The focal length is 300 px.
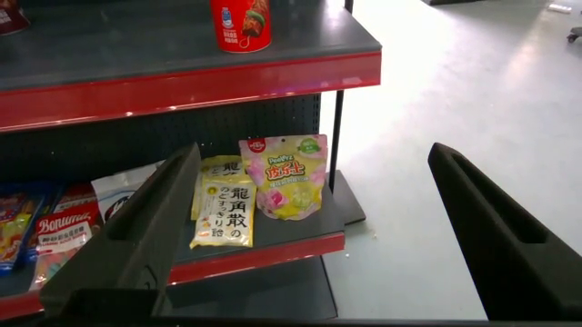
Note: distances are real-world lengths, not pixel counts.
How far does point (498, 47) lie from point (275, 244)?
2931 millimetres

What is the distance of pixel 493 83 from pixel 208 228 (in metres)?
2.418

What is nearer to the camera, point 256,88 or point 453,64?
point 256,88

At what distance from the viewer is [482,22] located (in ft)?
9.624

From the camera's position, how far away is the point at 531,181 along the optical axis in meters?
1.591

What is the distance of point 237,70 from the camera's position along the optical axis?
1.069ft

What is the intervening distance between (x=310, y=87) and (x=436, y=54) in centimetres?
258.6

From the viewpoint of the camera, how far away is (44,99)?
302mm

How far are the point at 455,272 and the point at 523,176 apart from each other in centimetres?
79.7

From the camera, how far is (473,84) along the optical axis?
7.206ft

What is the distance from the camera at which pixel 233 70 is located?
325mm

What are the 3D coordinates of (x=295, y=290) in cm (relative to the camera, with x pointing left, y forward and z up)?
(-1.1, 97.1, -40.6)

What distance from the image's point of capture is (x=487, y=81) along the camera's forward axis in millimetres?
2233

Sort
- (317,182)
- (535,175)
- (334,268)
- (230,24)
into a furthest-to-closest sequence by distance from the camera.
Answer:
(535,175)
(334,268)
(317,182)
(230,24)

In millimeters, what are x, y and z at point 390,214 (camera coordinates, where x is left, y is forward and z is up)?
(-460, 1393, -231)

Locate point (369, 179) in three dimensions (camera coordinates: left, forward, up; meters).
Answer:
(-0.400, 1.539, -0.073)

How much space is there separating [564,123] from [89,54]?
8.366 ft

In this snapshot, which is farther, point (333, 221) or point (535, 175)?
point (535, 175)

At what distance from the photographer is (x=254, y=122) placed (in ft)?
2.540

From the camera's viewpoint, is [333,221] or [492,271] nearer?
[492,271]

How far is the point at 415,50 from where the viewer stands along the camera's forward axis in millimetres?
2513

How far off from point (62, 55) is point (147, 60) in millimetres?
115

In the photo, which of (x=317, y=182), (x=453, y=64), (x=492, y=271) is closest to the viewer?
(x=492, y=271)
